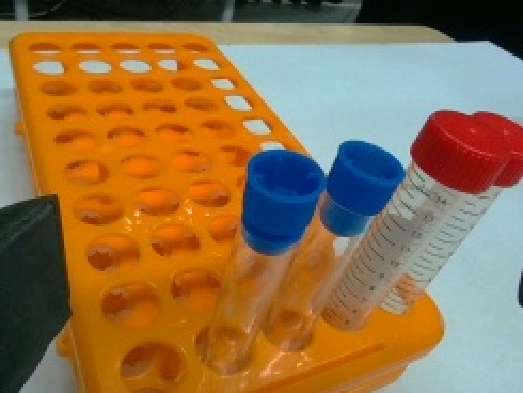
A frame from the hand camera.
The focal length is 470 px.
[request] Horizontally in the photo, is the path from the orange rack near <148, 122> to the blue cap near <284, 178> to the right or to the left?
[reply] Right.
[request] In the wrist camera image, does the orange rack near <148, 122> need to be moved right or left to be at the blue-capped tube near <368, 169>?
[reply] Right.
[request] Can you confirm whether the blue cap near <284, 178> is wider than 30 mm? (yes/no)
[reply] No.
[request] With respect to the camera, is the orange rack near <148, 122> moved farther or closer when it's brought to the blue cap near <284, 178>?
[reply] Closer.
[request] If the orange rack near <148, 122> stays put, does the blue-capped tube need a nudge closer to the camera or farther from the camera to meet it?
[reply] Farther.
